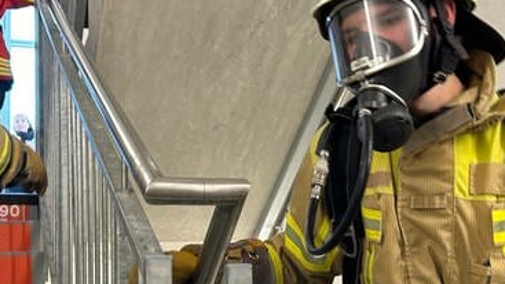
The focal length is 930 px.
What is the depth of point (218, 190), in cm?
142.6
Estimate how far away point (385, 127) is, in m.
1.514
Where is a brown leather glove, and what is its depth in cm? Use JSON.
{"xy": [233, 255], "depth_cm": 177.2}
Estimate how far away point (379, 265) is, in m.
1.649
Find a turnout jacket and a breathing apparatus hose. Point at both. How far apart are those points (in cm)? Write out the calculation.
Turnout jacket: at (464, 272), depth ~ 158.0 cm
Breathing apparatus hose: at (352, 190), depth ~ 159.8 cm
Offset across the image ~ 23.3 cm
Depth offset = 159.8 - 158.0 = 1.8 cm
Distance = sqrt(offset across the image**2 + depth offset**2) = sqrt(23.3**2 + 1.8**2) = 23.4 cm
